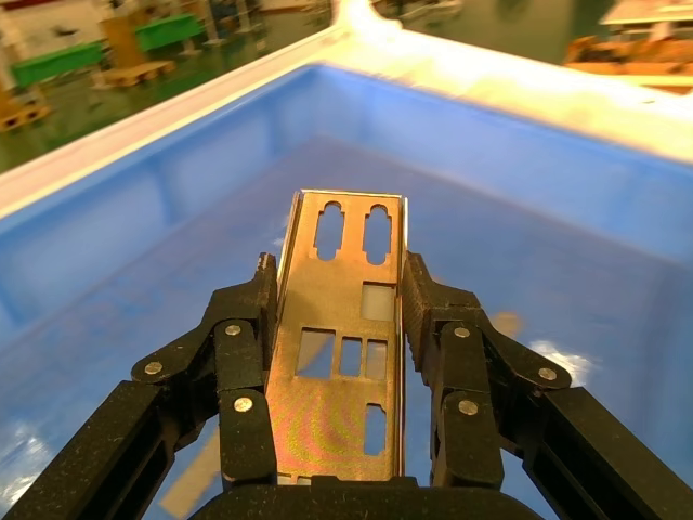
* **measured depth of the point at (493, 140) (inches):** 15.2
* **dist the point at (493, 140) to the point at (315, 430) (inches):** 12.4
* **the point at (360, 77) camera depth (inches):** 16.7
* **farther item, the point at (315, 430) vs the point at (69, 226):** point at (69, 226)
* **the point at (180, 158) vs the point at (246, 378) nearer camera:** point at (246, 378)
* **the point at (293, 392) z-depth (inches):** 5.8
